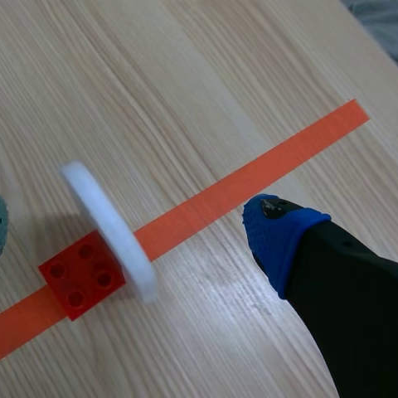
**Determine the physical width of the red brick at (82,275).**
36 millimetres, roughly.

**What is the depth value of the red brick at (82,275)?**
168 millimetres.

